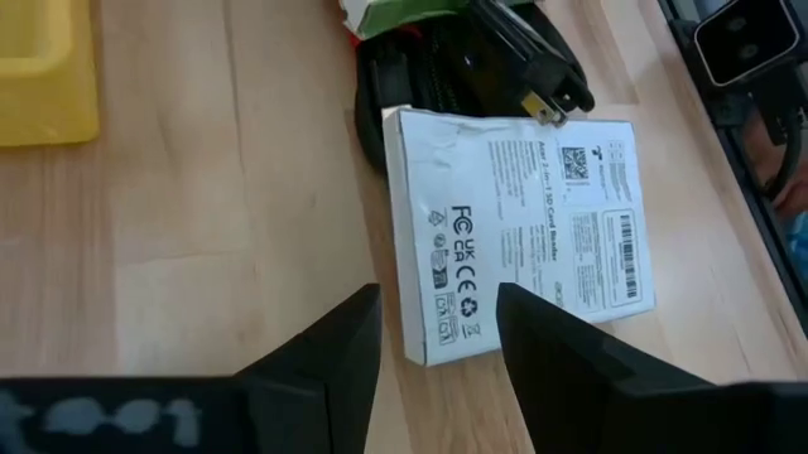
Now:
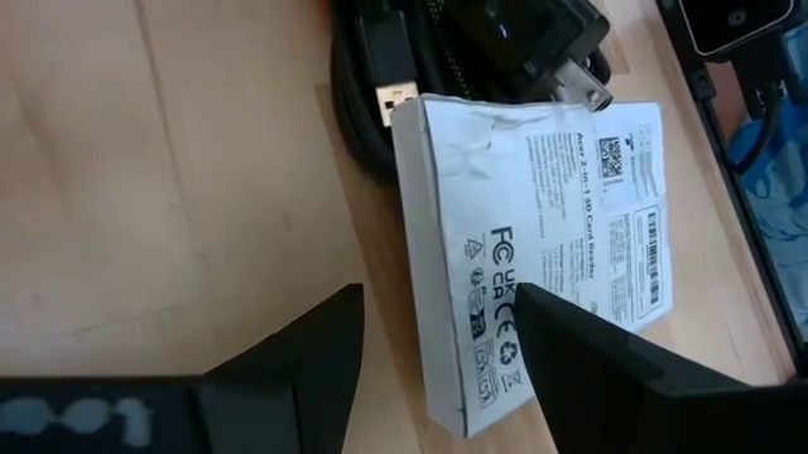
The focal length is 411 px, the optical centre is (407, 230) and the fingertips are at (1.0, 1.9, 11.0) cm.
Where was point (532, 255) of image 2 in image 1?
[490, 231]
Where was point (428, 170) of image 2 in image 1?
[401, 159]
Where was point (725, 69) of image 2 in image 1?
[747, 100]
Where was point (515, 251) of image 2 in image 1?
[474, 226]
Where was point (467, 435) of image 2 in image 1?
[426, 364]
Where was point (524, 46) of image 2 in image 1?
[494, 76]
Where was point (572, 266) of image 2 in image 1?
[533, 247]
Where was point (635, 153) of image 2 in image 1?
[605, 162]
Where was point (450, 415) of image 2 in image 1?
[417, 350]
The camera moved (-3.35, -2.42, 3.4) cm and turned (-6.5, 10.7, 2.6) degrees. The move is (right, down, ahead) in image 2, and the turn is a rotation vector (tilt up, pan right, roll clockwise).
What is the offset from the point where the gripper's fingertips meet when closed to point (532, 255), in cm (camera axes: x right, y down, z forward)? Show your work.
In image 1: (490, 231)
Lens distortion: small
Without the rotation = (490, 231) rotated by (6.5, -10.7, -2.6) degrees = (411, 183)
Shift in x = 411 − 532 = -121 px
Pixels from centre = 411 − 407 = 4 px
Depth = (focal length × move right − pixels from centre × move ahead) ÷ shift = (411 × (-3.35) − 4 × 3.4) ÷ (-121) = (-1376.85 − 13.6) ÷ (-121) = -1390.45 ÷ (-121) = 11.5 cm
Right of the camera = (x − centre x) × depth ÷ focal length = (532 − 407) × 11.5 ÷ 411 = 3.5 cm
Down from the camera = (y − centre y) × depth ÷ focal length = (255 − 230) × 11.5 ÷ 411 = 0.7 cm
From the fingertips = (right, down, depth) − fingertips = (3.5, 0.7, 11.5) − (1.0, 1.9, 11.0) = (2.5, -1.2, 0.5) cm
Between the fingers? maybe
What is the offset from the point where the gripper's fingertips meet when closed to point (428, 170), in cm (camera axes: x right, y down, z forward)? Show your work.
In image 1: (401, 159)
Lens distortion: small
Without the rotation = (401, 159) rotated by (6.5, -10.7, -2.6) degrees = (317, 110)
Shift in x = 317 − 428 = -111 px
Pixels from centre = 317 − 407 = -90 px
Depth = (focal length × move right − pixels from centre × move ahead) ÷ shift = (411 × (-3.35) − (-90) × 3.4) ÷ (-111) = (-1376.85 − (-306)) ÷ (-111) = -1070.85 ÷ (-111) = 9.6 cm
Right of the camera = (x − centre x) × depth ÷ focal length = (428 − 407) × 9.6 ÷ 411 = 0.5 cm
Down from the camera = (y − centre y) × depth ÷ focal length = (170 − 230) × 9.6 ÷ 411 = -1.4 cm
From the fingertips = (right, down, depth) − fingertips = (0.5, -1.4, 9.6) − (1.0, 1.9, 11.0) = (-0.5, -3.3, -1.4) cm
Between the fingers? no
